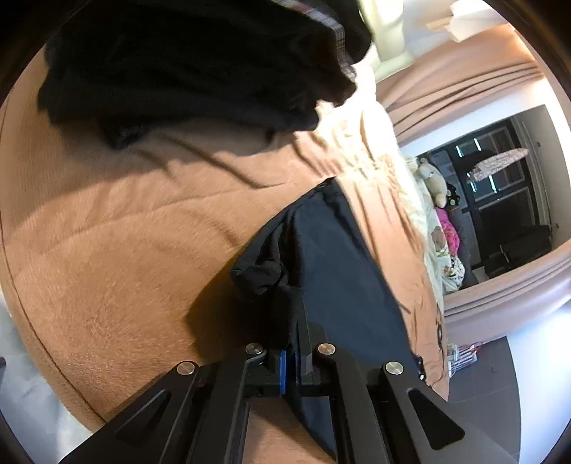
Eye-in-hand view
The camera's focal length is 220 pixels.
Which of the spot at pixel (463,305) and the brown bedspread at (118,257) is at the greater distance from the camera?
The spot at pixel (463,305)
Give me the range from the camera to the spot at pixel (171,95). Round it.
8 cm
Calculate the distance from the brown bedspread at (118,257) to the spot at pixel (414,148). Round it.
171 cm
Is the spot at pixel (152,111) located more distant from the camera compared to the spot at pixel (176,116)?
No
